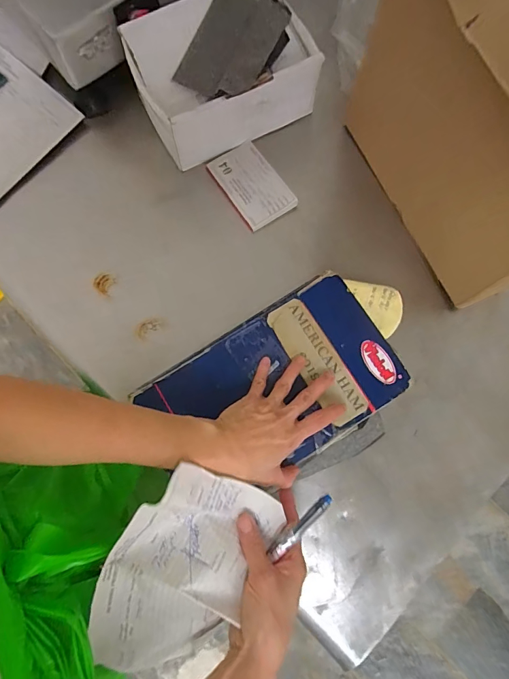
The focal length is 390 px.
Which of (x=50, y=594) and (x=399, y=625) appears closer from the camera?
(x=50, y=594)

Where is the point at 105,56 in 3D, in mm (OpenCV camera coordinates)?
(-185, -351, 487)

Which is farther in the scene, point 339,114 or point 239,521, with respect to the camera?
point 339,114

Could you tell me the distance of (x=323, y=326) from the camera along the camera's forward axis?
0.445 meters

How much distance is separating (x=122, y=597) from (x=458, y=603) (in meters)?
1.123

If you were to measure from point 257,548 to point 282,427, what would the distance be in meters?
0.108

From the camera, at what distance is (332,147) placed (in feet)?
1.795

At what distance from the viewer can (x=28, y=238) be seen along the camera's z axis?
512 millimetres

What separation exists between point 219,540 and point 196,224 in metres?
0.370

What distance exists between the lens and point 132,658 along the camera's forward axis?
337 millimetres

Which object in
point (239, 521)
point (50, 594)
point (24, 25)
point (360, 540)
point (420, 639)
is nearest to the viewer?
point (50, 594)

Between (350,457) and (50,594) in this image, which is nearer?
(50,594)

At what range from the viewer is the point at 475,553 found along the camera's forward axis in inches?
43.38

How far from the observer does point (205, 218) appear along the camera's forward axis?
1.684ft

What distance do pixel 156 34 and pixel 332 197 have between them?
28.4cm

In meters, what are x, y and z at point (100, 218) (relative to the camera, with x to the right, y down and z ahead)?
(-0.204, -0.161, 0.521)

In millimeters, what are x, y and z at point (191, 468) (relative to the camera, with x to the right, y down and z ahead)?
(-51, 105, 321)

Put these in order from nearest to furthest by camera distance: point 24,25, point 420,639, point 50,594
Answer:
1. point 50,594
2. point 24,25
3. point 420,639

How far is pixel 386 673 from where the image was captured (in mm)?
1041

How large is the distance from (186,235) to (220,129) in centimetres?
13.3

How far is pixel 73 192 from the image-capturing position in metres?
0.523

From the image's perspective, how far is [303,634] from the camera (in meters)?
1.079

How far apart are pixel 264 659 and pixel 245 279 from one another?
0.379 meters
